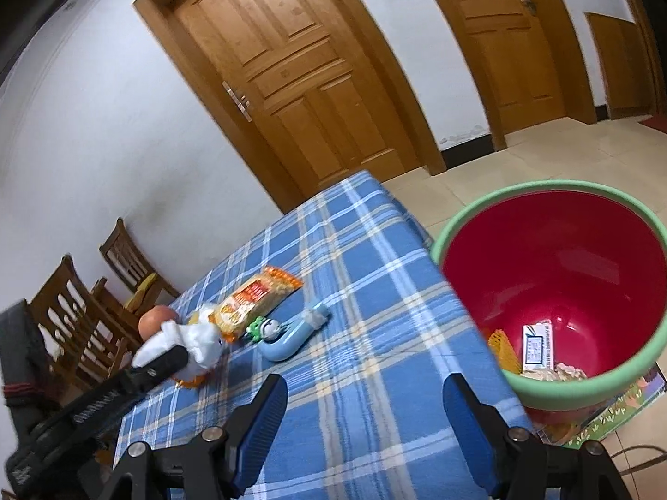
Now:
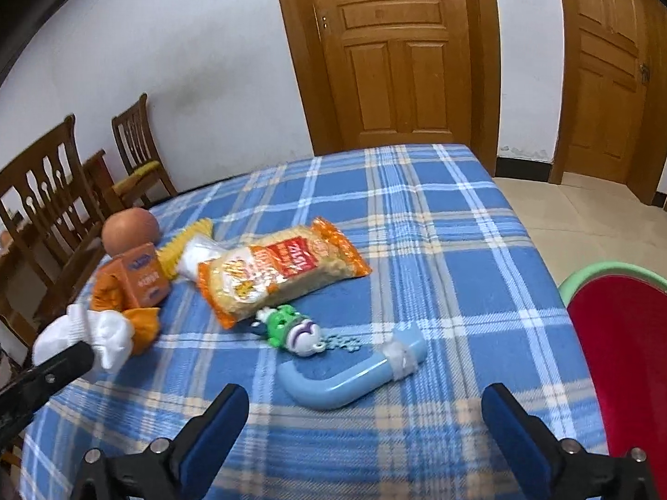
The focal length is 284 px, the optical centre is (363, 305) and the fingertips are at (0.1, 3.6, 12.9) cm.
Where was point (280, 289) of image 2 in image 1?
[254, 311]
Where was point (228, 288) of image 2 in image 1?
[226, 320]
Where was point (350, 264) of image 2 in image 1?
[289, 284]
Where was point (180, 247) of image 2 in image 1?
[196, 317]
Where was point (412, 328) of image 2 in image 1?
[324, 302]
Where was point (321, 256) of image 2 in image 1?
[270, 285]
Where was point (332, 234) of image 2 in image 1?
[276, 272]
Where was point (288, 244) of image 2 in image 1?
[251, 286]
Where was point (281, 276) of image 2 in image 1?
[252, 303]
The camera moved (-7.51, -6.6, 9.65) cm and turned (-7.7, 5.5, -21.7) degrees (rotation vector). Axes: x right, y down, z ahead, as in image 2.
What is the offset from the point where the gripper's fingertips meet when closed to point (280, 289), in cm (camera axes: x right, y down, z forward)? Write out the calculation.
Match in image 1: (254, 311)
Lens distortion: small
With the camera's turn undone = (254, 311) rotated by (7.7, -5.5, 21.7) degrees = (233, 224)
Disparity in y = 224 - 289 = -65 px
Pixels from centre = 224 - 305 = -81 px
Depth = (focal length * move down - pixels from centre * move ahead) / disparity = (284 * (-6.6) - (-81) * 9.65) / (-65) = (-1874.4 - (-781.65)) / (-65) = -1092.75 / (-65) = 16.8 cm
Right of the camera ~ -5.1 cm
Down from the camera ~ -1.0 cm
Offset = (right, down, depth) - fingertips = (-5.1, -1.0, 16.8) - (0.1, 3.6, 12.9) = (-5.2, -4.6, 3.9) cm
Between the fingers? no
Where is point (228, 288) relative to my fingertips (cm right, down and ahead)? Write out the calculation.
Match in image 1: (226, 320)
Lens distortion: too large to triangulate
Depth by eye ~ 14.9 cm
Right of the camera ~ -7.7 cm
Down from the camera ~ -1.0 cm
Offset = (right, down, depth) - fingertips = (-7.7, -1.0, 14.9) - (0.1, 3.6, 12.9) = (-7.8, -4.6, 2.0) cm
Between the fingers? no
